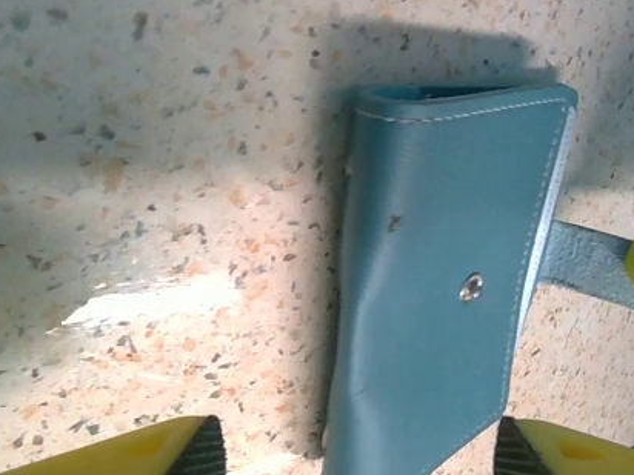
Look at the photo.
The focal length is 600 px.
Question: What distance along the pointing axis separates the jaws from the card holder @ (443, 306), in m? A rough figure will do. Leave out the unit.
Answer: 0.06

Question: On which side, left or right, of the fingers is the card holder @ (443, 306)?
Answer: right

